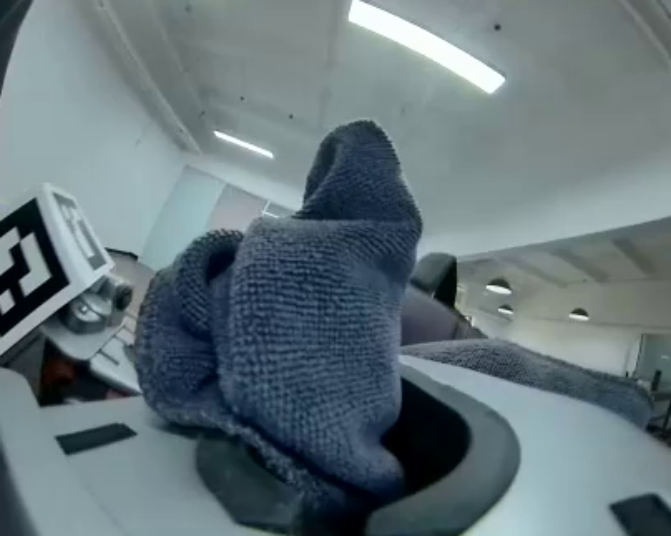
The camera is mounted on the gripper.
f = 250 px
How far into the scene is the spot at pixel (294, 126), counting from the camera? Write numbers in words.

four hundred forty-five centimetres

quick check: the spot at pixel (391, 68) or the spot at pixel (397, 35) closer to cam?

the spot at pixel (397, 35)

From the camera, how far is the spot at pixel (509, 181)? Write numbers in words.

two hundred fifty-nine centimetres

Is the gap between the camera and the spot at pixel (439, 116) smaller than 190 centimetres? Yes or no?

no

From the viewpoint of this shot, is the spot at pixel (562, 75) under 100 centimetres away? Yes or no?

no

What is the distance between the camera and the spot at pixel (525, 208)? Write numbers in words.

two hundred twenty-eight centimetres

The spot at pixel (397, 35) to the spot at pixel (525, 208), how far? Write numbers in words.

two hundred twenty-three centimetres

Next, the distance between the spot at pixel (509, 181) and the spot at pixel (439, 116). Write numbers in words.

one hundred twenty-nine centimetres

